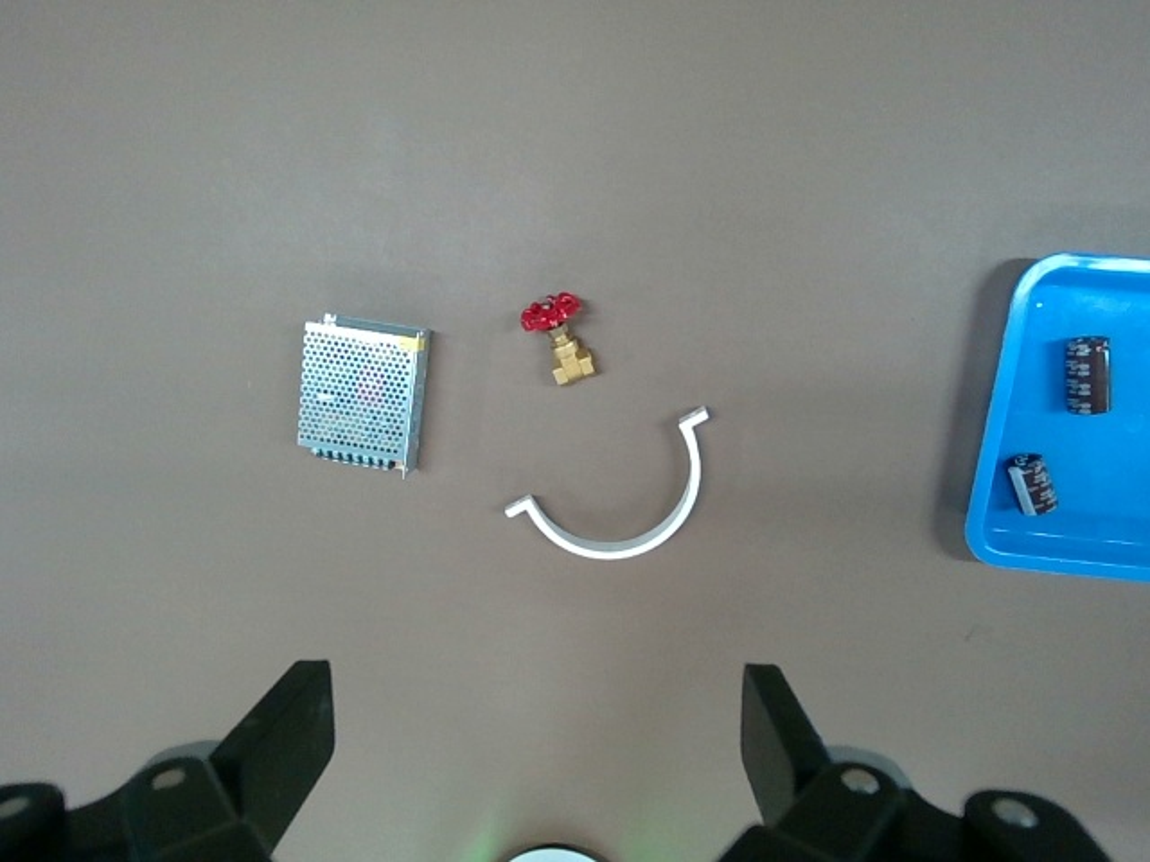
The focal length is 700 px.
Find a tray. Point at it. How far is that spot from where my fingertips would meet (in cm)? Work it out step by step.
Where the fingertips would meet: pixel (536, 701), depth ~ 16.4 cm
Tray: pixel (1071, 295), depth ~ 57.7 cm
Ahead = object depth - fingertip depth = 57.7 - 16.4 = 41.3 cm
Right of the fingertips ~ 42.1 cm
Down from the fingertips ~ -18.2 cm
Distance = sqrt(ahead**2 + right**2 + down**2) = sqrt(41.3**2 + 42.1**2 + (-18.2)**2) = 61.7 cm
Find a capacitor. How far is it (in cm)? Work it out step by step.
Location: (1028, 471)
Edges: (1022, 455), (1043, 514)
Apparent span = sqrt((1043 - 1022)**2 + (514 - 455)**2) = 63 px
Actual span ~ 5.4 cm
Distance from the camera = focal length * actual span / apparent span = 700 * 5.4 / 63 = 60.0 cm
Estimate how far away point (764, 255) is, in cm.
58.9
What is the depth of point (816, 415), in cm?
61.3
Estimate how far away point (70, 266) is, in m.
0.634
